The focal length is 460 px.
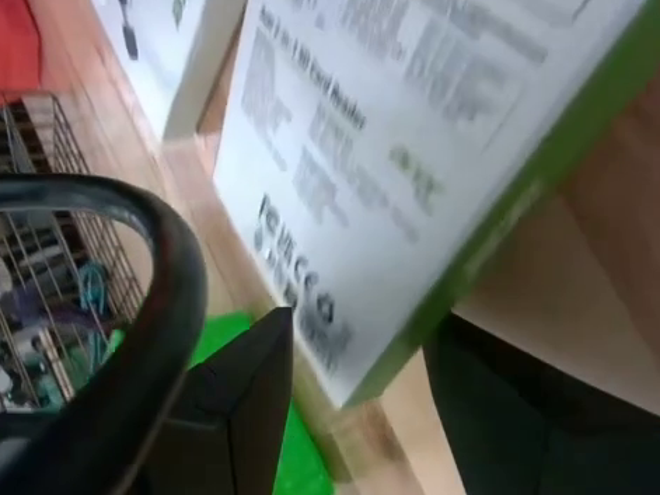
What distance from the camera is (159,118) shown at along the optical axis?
0.596 feet

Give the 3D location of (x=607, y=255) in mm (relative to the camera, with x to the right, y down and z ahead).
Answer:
(48, 1, 80)

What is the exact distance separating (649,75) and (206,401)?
7.8cm

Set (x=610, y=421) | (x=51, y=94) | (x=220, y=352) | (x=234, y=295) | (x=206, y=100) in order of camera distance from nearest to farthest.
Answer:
(x=610, y=421), (x=220, y=352), (x=206, y=100), (x=234, y=295), (x=51, y=94)

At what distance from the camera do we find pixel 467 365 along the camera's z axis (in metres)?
0.080

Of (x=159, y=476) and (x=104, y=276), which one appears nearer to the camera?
(x=159, y=476)

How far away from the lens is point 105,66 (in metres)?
0.254

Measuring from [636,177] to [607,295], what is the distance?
2.2 centimetres

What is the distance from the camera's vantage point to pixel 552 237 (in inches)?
3.40

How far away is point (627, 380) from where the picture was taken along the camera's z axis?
0.084m

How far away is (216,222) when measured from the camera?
203 millimetres

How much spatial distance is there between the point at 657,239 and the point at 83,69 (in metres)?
0.326

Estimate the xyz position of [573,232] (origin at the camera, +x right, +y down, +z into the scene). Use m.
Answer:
(0.044, -0.003, 0.083)

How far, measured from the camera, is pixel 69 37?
11.50 inches

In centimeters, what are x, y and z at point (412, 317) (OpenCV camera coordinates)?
(1.6, 1.4, 9.1)

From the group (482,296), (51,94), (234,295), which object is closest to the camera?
(482,296)

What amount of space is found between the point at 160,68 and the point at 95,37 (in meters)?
0.123

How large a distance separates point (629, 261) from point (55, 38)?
381 millimetres

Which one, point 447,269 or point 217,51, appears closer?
point 447,269

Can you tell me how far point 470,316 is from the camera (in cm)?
10.8

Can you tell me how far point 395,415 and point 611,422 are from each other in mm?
93

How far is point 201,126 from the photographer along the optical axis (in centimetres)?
18.6
